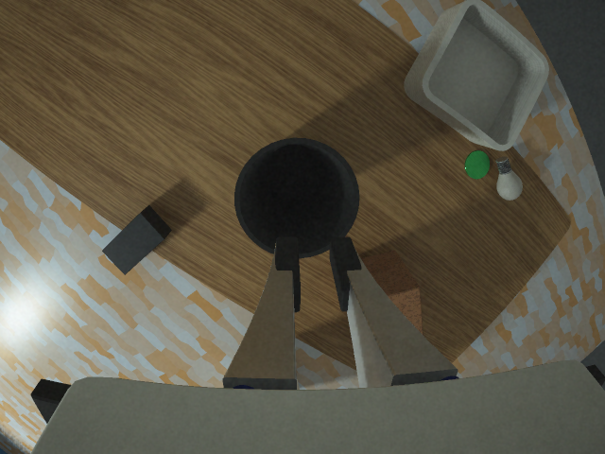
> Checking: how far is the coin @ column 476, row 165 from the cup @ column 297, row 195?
15.7 cm
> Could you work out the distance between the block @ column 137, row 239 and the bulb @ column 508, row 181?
31.2 cm
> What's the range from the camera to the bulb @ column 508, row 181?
27.6 cm
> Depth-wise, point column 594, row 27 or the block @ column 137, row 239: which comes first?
the block @ column 137, row 239
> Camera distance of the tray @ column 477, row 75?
26.1 cm
